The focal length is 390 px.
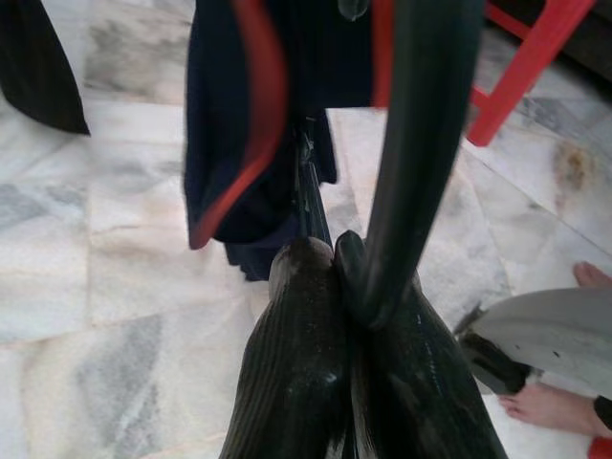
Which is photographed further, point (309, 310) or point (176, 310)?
point (176, 310)

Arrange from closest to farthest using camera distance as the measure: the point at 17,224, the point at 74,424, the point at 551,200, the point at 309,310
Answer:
1. the point at 309,310
2. the point at 74,424
3. the point at 17,224
4. the point at 551,200

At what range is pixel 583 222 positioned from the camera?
96.8 centimetres

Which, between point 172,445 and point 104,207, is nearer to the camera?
point 172,445

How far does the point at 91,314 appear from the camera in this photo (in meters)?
0.72

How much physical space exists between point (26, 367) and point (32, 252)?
8.61 inches

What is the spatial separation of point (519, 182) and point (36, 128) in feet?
3.85

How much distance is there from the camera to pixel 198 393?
699mm

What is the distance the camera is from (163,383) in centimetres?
69.5

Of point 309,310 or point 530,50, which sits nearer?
point 309,310

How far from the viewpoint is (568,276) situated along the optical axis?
0.91 m

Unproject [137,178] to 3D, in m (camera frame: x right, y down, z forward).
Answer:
(-0.387, -0.113, 0.849)

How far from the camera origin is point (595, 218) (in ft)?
3.20

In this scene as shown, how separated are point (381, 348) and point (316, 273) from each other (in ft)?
0.06

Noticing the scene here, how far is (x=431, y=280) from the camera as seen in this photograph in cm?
85.5

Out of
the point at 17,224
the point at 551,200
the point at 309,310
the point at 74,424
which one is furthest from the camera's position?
the point at 551,200

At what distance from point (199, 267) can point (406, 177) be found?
0.77m

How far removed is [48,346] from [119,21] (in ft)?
2.71

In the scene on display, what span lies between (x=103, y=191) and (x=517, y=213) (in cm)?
96.9

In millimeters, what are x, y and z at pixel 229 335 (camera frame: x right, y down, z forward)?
(-161, 206, 746)

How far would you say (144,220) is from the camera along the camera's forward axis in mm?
812

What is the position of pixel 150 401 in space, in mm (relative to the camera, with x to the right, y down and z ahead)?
(-288, 307, 682)

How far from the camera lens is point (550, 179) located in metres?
1.00
